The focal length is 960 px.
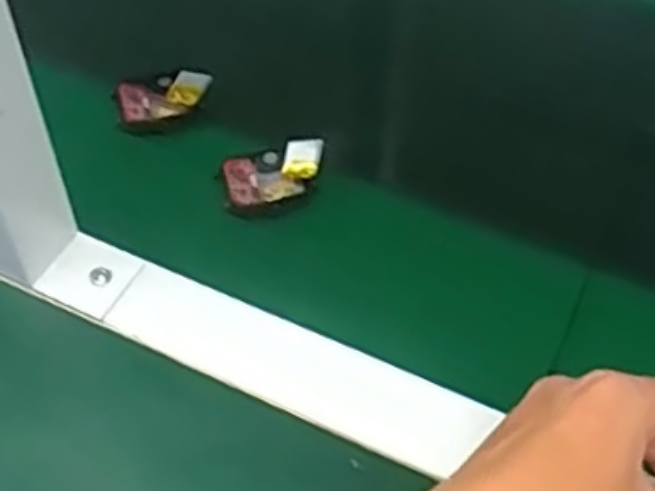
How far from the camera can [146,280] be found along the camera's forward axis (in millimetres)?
454

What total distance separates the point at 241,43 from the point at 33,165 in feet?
0.76

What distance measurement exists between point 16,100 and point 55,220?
76 mm

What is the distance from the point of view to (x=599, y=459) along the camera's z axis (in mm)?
312

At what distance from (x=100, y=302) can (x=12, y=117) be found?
98mm

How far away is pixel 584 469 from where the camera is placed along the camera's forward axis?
30.9 centimetres

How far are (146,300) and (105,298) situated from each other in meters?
0.02

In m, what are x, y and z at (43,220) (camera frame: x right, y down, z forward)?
(-0.133, -0.011, 0.444)

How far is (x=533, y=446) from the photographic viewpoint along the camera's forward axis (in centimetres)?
31.6

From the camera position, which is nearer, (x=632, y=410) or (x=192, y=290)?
(x=632, y=410)

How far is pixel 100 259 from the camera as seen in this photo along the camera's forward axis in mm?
458

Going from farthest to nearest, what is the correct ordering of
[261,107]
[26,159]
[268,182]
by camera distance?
[261,107] → [268,182] → [26,159]

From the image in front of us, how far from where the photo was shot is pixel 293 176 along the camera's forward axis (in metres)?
0.49

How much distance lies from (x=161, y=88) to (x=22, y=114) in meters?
0.14

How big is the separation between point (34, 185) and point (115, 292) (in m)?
0.06

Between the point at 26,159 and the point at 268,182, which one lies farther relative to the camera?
the point at 268,182

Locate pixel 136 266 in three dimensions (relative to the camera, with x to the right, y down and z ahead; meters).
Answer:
(-0.092, 0.010, 0.457)

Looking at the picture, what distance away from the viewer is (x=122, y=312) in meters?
0.44

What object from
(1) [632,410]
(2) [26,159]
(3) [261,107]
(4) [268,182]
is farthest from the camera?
(3) [261,107]

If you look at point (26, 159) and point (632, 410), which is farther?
point (26, 159)

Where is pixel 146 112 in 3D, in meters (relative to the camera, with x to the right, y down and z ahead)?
(-0.099, -0.073, 0.522)

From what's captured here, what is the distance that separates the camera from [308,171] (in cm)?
48.8

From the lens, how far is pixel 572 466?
1.017ft
